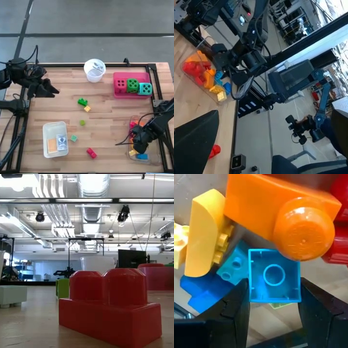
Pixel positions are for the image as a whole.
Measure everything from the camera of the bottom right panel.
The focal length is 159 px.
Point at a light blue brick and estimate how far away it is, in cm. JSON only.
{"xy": [274, 282], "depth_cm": 9.7}
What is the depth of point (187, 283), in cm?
13.9
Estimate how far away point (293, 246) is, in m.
0.071
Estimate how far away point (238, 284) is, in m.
0.094
